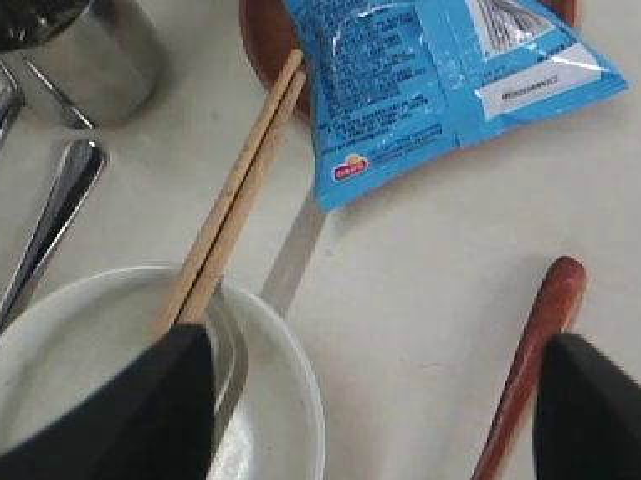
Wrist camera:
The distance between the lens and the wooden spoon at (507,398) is 12.7 in.
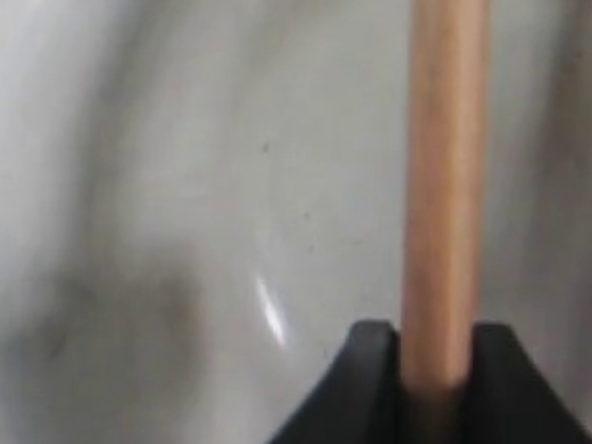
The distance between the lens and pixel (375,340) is 4.3 in.
